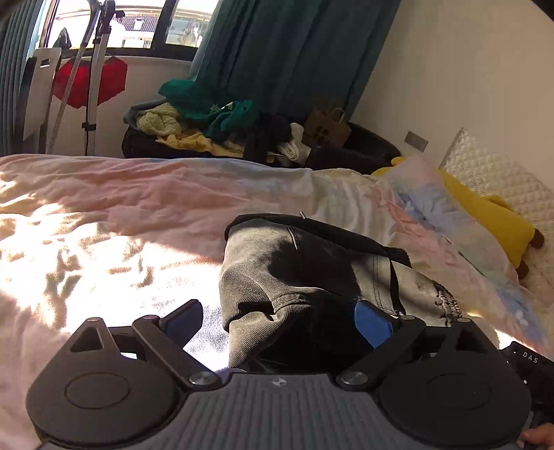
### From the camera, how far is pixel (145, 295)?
about 28.0 centimeters

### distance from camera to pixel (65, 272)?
about 24.2 centimeters

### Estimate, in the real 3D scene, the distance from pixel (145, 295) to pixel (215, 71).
about 148.1 centimeters

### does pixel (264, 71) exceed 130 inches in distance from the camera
no

